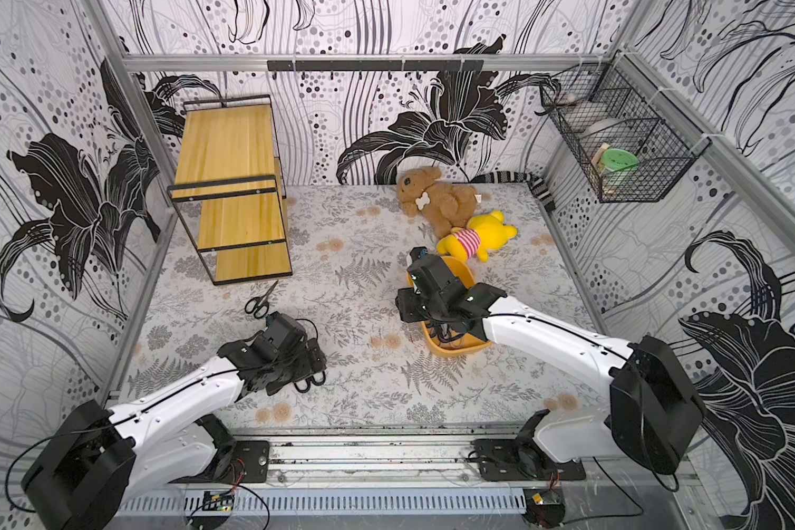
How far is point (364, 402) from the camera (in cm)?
82.7
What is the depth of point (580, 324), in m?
0.93
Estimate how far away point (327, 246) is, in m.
1.09
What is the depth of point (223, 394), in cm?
55.6
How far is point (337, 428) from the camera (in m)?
0.81
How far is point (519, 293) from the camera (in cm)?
99.4
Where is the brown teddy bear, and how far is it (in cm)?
(446, 208), 103.4 cm
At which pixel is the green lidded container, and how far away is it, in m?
(615, 159), 0.809 m
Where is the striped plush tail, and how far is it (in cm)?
(540, 189), 123.3 cm
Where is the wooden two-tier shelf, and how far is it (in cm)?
(233, 209), 94.9 cm
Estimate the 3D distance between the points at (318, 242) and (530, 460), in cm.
68.8
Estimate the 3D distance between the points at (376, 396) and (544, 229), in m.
0.70
